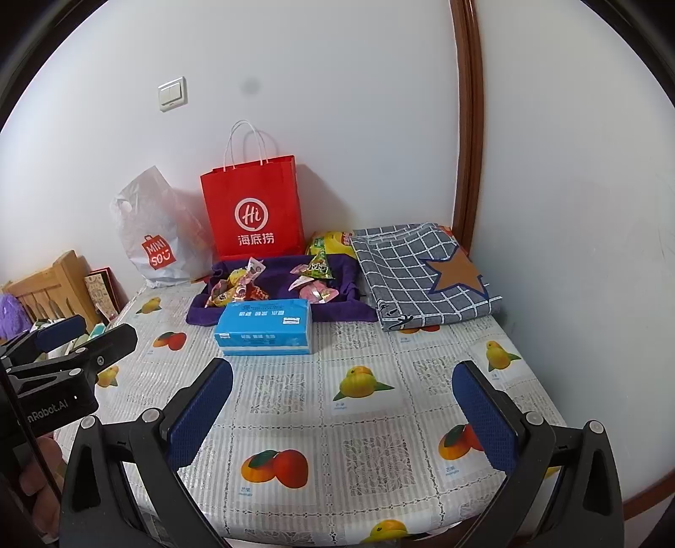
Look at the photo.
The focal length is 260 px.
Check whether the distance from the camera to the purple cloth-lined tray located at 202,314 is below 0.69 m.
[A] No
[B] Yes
B
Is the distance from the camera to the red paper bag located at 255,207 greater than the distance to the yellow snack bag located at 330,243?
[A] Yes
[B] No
B
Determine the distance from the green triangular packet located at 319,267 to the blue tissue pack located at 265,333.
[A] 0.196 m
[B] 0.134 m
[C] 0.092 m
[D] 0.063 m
A
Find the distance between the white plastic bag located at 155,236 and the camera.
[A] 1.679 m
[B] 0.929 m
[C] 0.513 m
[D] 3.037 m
C
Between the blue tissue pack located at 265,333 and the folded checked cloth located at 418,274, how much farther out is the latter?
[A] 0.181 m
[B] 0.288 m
A
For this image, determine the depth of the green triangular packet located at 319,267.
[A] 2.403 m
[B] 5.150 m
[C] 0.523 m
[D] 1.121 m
C
